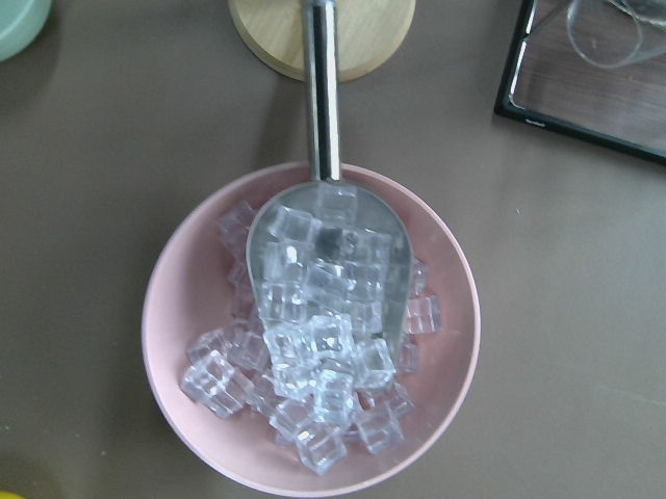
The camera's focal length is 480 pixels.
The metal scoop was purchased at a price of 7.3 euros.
Who's farther from the camera here, the pink ice bowl at x=312, y=333 or the surface at x=638, y=301?
The surface at x=638, y=301, it's more distant.
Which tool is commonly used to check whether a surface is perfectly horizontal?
A spirit level
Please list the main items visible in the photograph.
Bowl, scoop, clear cubes, wooden disc, dark-framed object
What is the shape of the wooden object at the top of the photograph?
The wooden object appears to be round and flat, like a disc.
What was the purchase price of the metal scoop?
7.3 euros
Is the surface at x=262, y=286 or the surface at x=130, y=130 the nearer one?
Looks like the surface at x=262, y=286.
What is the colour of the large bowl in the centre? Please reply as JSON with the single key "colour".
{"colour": "pink"}
